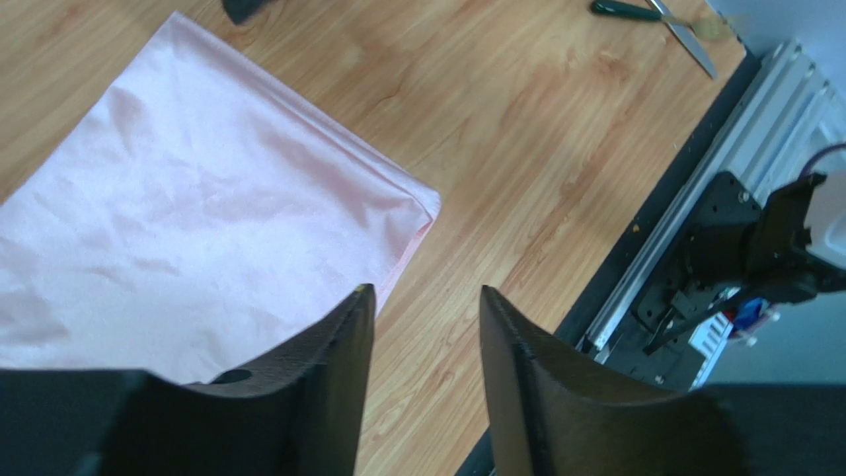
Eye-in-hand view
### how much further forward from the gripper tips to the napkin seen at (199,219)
0.130 m

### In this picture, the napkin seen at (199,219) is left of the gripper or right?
Left

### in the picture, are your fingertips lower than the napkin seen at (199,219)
Yes

